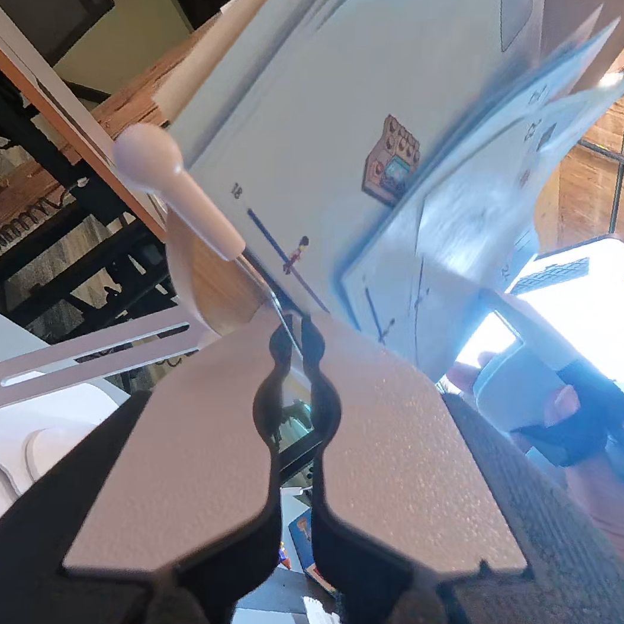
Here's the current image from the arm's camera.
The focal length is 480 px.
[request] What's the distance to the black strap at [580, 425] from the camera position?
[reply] Approx. 22.9 cm
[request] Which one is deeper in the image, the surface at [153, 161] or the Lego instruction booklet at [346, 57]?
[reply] The Lego instruction booklet at [346, 57]
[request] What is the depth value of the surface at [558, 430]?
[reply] Approx. 23.5 cm
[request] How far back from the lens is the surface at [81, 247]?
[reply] Approx. 334.7 cm
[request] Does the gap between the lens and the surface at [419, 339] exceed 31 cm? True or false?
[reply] False
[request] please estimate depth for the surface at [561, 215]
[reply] Approx. 449.7 cm
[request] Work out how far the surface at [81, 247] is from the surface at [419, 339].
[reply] Approx. 358.4 cm
